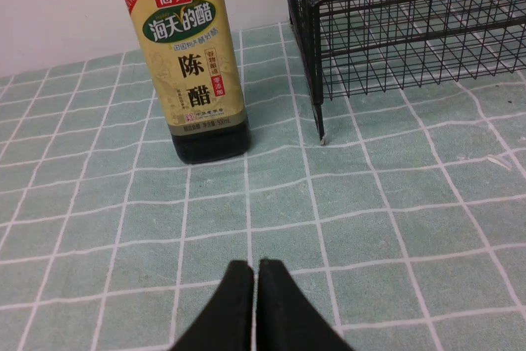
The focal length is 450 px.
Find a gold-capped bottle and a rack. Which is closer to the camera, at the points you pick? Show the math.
Gold-capped bottle: pixel (180, 23), depth ≈ 31.8 cm
Rack: pixel (427, 52), depth ≈ 48.2 cm
Depths: 31.8 < 48.2
Closer: gold-capped bottle
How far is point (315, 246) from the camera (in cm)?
32.4
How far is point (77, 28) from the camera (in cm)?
58.0
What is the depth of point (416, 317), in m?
0.273
